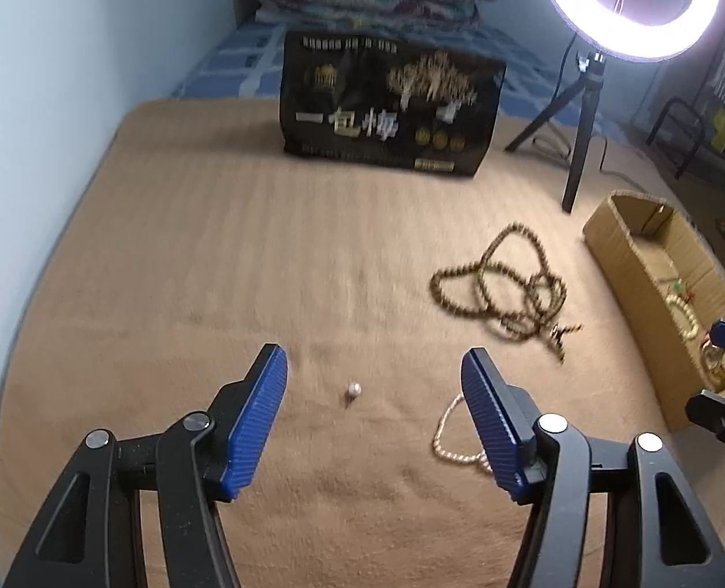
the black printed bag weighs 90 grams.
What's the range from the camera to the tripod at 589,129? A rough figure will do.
33 centimetres
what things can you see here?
there's a black printed bag, a ring light on a tripod, a brown beaded string, a white beaded string, a small white bead and a cardboard box with some bits in it.
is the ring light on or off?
the ring light is on.
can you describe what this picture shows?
a gripper with blue pads reaches over a brown surface with beaded strings and a small white bead on it, with a black bag, a lit ring light and an open cardboard box around the edges.
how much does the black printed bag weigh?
it weighs 90 grams.
